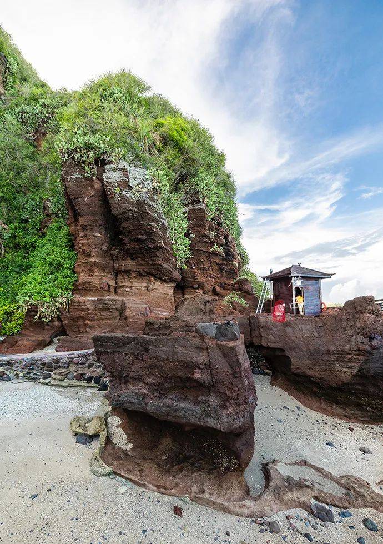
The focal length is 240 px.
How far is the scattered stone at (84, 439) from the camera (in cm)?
444.1
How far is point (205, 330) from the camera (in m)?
3.967
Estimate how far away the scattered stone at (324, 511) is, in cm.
325.2
